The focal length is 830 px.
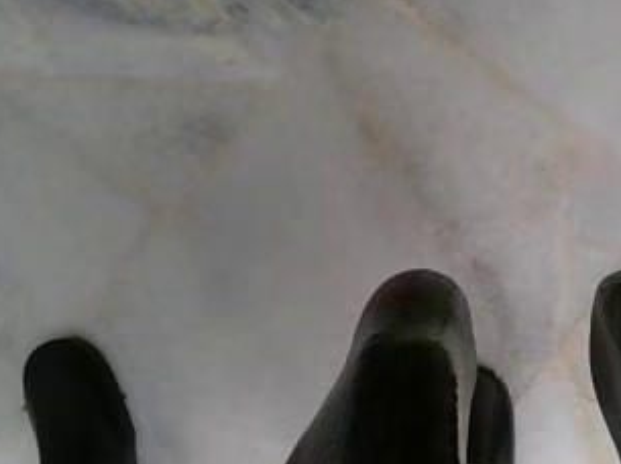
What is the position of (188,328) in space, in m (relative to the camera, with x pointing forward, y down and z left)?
(0.674, 0.077, 0.094)

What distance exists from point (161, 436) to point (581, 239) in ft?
1.199

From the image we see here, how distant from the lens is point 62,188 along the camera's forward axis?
0.706 meters

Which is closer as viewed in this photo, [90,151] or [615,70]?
[615,70]

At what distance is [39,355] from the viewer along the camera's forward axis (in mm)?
689

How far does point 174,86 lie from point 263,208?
0.410 feet

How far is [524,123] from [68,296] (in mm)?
391

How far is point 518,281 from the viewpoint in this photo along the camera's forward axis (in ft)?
2.058

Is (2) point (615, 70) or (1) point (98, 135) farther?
(1) point (98, 135)

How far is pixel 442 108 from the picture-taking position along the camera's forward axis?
0.650 meters

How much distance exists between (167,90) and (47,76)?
102mm

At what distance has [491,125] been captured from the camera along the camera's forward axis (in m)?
0.642

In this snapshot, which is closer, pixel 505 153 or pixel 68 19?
pixel 505 153

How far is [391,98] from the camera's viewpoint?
65.9 cm

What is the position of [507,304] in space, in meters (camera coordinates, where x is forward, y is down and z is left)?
(0.627, 0.057, -0.154)

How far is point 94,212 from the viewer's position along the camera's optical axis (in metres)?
0.698

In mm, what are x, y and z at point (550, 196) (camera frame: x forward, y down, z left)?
(628, -28, -189)

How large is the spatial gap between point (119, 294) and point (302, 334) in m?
0.152

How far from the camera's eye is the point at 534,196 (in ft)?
2.069

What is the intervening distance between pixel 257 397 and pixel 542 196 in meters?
0.275

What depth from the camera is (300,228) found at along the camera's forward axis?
66.4cm
